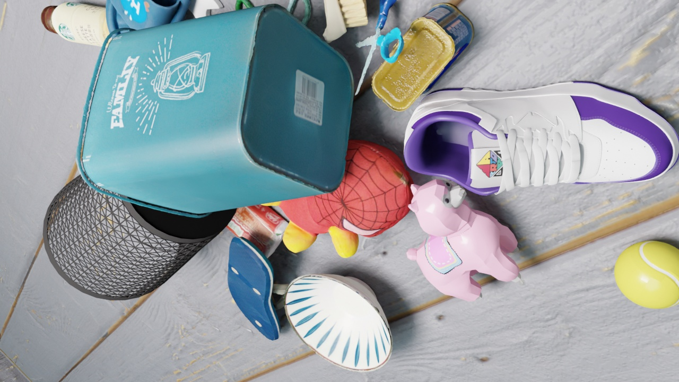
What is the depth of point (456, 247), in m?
0.514
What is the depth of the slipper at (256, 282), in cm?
80.0
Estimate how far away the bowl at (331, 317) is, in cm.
72.4
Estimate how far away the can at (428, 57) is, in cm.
48.4
